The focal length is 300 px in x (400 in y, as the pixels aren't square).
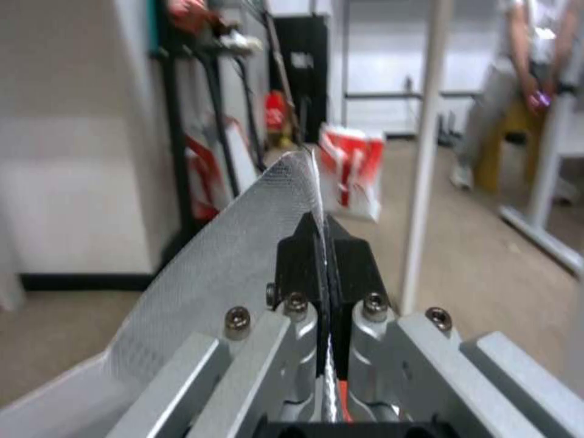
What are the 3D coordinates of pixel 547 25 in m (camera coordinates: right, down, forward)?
(1.292, -0.742, 1.501)

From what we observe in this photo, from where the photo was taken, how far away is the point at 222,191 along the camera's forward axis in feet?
3.587

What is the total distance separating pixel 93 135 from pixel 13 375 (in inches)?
20.14

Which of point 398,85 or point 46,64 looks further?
point 398,85

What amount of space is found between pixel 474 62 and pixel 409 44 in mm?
612

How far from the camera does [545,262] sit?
110.7cm

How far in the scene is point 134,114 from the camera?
88.2 cm

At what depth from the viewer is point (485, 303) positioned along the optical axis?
0.922m

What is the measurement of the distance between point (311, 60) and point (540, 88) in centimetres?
166.0

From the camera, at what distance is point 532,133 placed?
1.705m

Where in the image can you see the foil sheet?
(244, 261)

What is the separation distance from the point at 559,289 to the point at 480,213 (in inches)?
21.42

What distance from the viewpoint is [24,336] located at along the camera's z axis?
2.820ft

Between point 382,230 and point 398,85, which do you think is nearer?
point 382,230

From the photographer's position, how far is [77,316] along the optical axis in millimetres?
921

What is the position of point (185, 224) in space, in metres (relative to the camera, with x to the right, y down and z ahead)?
(-0.393, 0.015, 1.071)

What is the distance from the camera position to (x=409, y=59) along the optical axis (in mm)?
2698

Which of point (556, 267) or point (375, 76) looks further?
point (375, 76)
